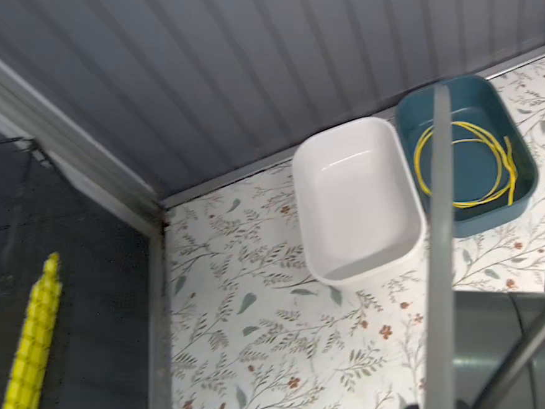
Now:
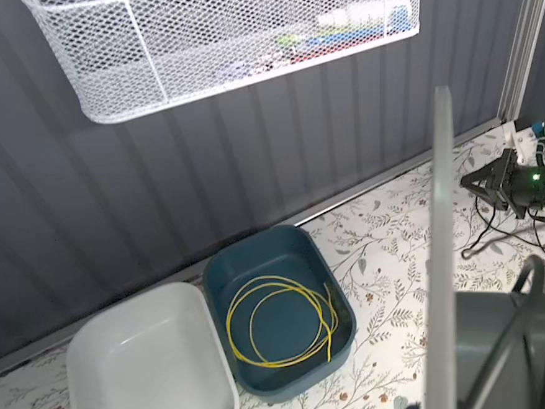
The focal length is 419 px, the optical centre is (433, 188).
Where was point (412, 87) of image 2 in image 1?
out of view
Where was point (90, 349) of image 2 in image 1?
[307, 164]
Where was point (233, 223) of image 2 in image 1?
[420, 72]
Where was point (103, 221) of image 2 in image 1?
[316, 53]
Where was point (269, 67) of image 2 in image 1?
out of view
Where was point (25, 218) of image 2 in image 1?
[261, 40]
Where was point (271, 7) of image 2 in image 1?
out of view
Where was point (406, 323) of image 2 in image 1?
out of view
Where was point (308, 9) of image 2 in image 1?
out of view
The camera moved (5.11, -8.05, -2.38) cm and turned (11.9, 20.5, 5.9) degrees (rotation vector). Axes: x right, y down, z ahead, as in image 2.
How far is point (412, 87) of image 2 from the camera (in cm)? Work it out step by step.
In image 1: out of view, so can't triangulate
Depth ≈ 82.5 cm
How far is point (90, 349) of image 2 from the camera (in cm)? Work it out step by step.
In image 1: (307, 164)
Lens distortion: small, but non-square pixels can throw off triangulation
Depth ≈ 55.7 cm
